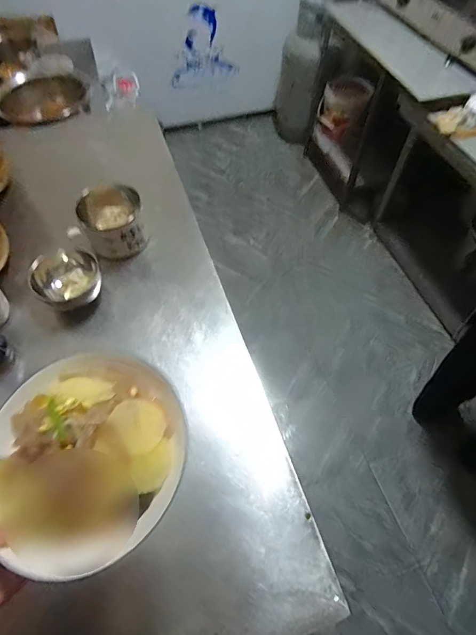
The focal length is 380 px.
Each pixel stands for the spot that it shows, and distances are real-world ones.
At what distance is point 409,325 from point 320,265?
0.492 m

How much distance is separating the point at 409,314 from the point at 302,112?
4.184ft

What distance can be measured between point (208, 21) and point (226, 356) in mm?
2011

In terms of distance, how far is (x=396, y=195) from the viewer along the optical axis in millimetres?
1825

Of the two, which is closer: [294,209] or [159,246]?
[159,246]

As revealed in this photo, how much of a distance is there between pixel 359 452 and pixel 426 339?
22.49 inches

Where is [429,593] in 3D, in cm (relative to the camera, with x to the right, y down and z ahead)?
(58.3, 84.1, 117.2)

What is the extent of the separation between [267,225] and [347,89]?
0.759 metres

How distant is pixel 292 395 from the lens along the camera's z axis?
1500 mm

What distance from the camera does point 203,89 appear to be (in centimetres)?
219.3

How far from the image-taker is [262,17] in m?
1.994

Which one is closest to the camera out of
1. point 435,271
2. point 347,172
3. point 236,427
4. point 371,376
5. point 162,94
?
point 236,427

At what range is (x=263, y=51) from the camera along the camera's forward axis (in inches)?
82.82

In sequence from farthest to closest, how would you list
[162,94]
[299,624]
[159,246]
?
[162,94], [159,246], [299,624]

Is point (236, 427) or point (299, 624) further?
point (236, 427)

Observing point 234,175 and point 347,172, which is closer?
point 347,172

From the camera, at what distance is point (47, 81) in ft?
4.085

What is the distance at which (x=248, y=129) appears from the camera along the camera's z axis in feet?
7.821

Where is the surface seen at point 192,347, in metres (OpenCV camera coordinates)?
(-0.085, 0.056, 0.723)

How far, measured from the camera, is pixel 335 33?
1.848 m

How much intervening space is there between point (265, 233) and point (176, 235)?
1.196 meters

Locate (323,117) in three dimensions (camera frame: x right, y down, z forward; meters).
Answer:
(0.459, -1.081, 2.076)

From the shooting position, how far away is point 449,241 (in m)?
1.666
